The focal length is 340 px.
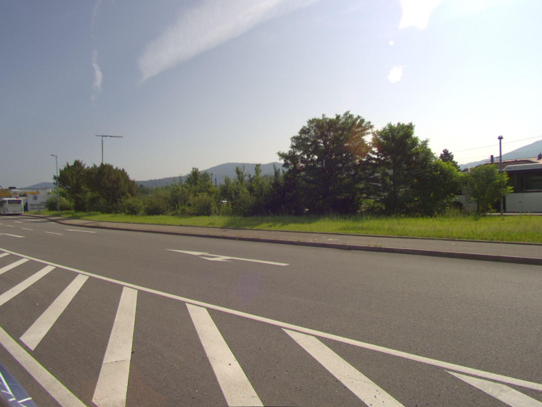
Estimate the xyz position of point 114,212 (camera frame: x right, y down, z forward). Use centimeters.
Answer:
(-1715, 94, 3668)

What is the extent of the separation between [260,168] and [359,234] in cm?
1631

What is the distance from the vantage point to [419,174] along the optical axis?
21.0 m

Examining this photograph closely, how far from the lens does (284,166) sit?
79.8ft

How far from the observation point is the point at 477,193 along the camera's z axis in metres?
18.9

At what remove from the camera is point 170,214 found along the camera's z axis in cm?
3006

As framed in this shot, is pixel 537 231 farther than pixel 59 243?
No

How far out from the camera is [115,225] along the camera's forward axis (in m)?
26.0

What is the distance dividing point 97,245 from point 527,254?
14061 millimetres

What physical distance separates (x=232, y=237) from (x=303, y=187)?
38.1 feet

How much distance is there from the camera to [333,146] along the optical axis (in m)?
23.1

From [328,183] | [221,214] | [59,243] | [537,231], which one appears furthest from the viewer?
[221,214]

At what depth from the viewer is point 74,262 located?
9274mm

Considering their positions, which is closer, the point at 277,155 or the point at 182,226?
the point at 182,226

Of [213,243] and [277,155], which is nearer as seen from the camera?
[213,243]

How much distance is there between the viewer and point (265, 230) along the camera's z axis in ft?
52.1

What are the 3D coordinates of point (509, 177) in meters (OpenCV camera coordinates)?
(13.11, -1.37, 18.80)

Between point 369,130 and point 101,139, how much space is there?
37219mm

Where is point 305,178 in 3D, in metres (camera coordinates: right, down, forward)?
(2.28, -1.61, 22.40)

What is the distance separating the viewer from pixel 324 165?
22.3 m

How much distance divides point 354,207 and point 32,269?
18.1 m

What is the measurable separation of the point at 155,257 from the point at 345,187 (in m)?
14.7

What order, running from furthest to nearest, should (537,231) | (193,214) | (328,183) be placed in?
(193,214) → (328,183) → (537,231)
